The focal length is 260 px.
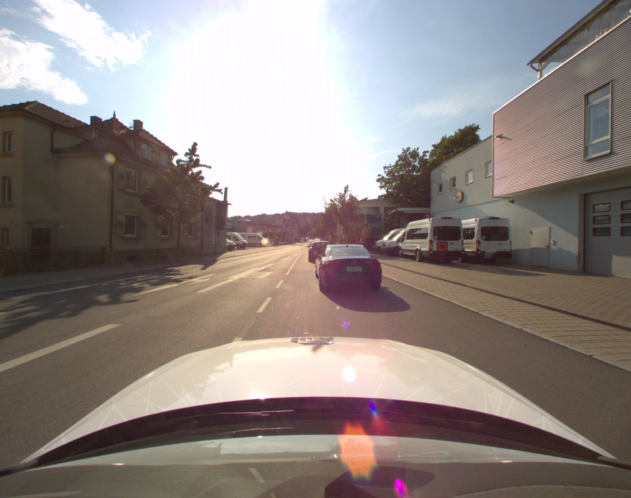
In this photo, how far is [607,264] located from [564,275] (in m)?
2.57

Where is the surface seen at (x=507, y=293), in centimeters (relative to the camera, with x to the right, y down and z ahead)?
(507, 115, 717)

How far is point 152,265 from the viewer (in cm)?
1611

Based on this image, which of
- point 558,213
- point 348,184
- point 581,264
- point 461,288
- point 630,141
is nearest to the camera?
point 461,288

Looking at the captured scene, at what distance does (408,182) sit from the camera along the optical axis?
2993cm

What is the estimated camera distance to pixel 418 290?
7.69 m

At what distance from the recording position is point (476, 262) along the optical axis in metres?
16.5

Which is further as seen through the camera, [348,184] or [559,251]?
[348,184]

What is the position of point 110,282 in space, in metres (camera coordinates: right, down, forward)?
(-7.91, 1.27, 10.01)

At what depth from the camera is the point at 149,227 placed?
18275 millimetres

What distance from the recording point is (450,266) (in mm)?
13980

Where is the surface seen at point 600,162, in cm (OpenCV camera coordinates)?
(1080, -327, 1014)

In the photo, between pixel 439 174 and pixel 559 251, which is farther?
pixel 439 174

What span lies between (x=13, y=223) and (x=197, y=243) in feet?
38.2

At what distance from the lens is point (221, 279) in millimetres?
10720

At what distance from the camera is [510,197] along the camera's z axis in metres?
16.3

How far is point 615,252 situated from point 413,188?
19.1 metres

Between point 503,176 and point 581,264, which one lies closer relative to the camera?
point 581,264

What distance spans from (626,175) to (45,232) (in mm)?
28074

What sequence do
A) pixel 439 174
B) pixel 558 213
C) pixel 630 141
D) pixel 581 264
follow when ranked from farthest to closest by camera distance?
pixel 439 174 > pixel 558 213 > pixel 581 264 > pixel 630 141

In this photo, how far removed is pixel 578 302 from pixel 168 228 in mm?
22718

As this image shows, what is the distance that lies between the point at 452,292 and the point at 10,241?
21.9m

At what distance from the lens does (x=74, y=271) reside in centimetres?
1283
